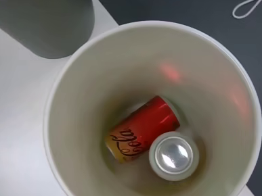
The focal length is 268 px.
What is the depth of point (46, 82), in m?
0.54
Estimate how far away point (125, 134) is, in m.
0.42
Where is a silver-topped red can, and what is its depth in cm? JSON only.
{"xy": [172, 153], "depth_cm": 35.4}
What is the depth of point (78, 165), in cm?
32.2
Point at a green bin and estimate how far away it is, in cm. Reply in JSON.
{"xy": [123, 65], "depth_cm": 32.9}
